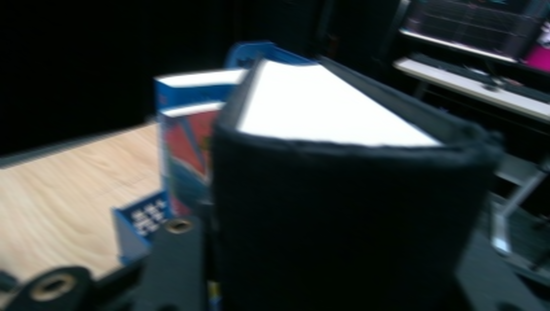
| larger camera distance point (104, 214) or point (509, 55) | point (509, 55) |
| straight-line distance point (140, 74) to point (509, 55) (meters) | 1.95 |
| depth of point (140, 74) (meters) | 1.42 |
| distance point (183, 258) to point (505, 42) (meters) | 2.00 |
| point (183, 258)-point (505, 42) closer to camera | point (183, 258) |
